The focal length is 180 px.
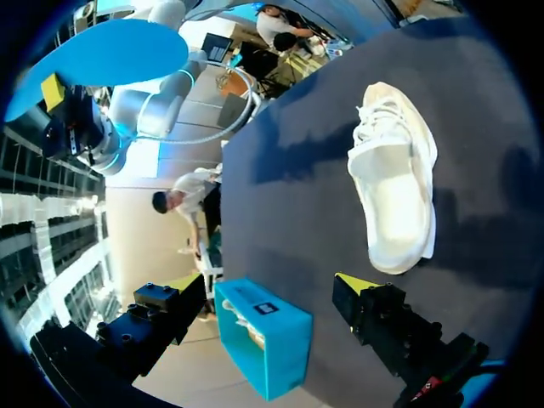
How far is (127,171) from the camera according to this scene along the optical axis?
147.4cm

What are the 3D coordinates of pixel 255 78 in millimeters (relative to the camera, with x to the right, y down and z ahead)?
(-153, -1324, 1486)

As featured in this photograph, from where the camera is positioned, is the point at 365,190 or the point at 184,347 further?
the point at 184,347

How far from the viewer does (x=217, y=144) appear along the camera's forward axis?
6.731 ft

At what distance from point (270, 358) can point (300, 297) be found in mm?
179

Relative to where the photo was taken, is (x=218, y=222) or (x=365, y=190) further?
(x=218, y=222)

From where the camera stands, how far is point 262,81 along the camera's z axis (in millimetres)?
1750

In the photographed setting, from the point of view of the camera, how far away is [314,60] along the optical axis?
4.448 feet

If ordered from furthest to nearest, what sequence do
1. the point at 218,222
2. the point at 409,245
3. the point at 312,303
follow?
the point at 218,222, the point at 312,303, the point at 409,245

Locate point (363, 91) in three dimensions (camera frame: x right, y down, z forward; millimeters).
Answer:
(189, -238, 272)

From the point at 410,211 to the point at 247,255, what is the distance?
23.47 inches

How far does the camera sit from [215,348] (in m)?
1.69

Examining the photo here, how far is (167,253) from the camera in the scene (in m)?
1.97

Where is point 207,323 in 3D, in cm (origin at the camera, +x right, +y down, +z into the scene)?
(-84.3, 155.0, 195.5)

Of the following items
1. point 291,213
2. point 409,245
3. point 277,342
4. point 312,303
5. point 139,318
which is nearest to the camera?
point 139,318

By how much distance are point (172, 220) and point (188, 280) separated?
219.7 cm

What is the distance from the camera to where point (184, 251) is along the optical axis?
69.15 inches

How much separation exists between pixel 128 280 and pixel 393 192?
2.72 meters

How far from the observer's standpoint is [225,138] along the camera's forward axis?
208.6cm

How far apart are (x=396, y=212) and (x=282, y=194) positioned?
34.6cm

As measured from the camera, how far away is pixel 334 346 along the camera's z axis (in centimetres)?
30.9

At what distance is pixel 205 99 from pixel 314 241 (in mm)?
2275

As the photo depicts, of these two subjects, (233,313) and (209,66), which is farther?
(209,66)
